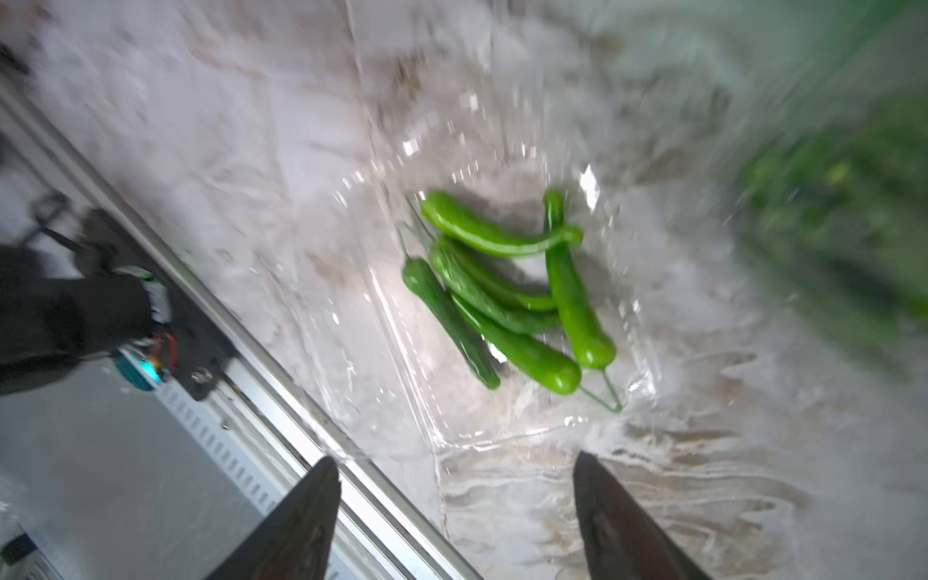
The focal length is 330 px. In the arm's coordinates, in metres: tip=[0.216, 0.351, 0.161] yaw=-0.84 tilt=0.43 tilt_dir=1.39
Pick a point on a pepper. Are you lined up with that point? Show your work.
Pepper: pixel (452, 218)
Going straight down, the gripper lands at: (508, 351)
Offset right in the image ≈ -0.038 m
Offset up in the image ≈ 0.077 m
Image right, in the arm's axes = (cos(yaw), sin(yaw)) = (cos(-0.84), sin(-0.84)) = (0.667, -0.745)
Image up, in the arm's axes = (-sin(yaw), cos(yaw)) = (0.745, 0.667)
Move = offset right · image right + offset up · image up = -0.038 · (0.667, -0.745) + 0.077 · (0.745, 0.667) = (0.032, 0.080) m
Target = tip + move = (0.216, 0.351) + (0.032, 0.080) = (0.248, 0.431) m
Length of the move = √(0.032² + 0.080²) = 0.086 m
Lined up (within 0.02 m)? 0.086 ≥ 0.02, so no
